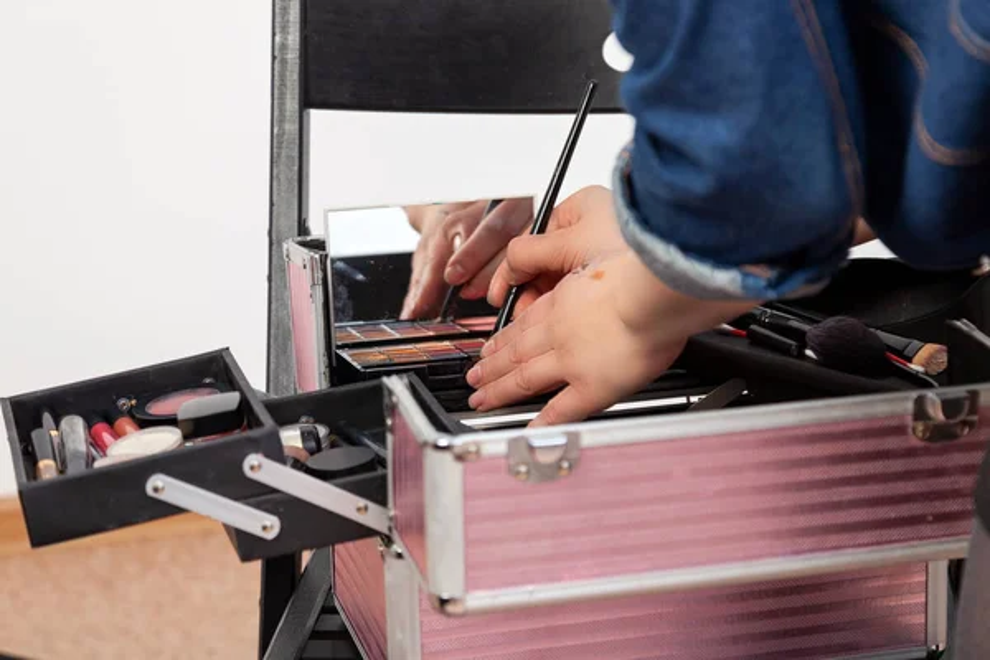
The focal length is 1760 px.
Which has more distance from the camera: the eyeshadow palette seen at (411, 350) or the case latch seen at (946, 416)?
The eyeshadow palette is the more distant one.

Length of the straight line joining the case latch seen at (946, 416) and the eyeshadow palette seen at (411, 350)?
About 14.7 in, straight-line.

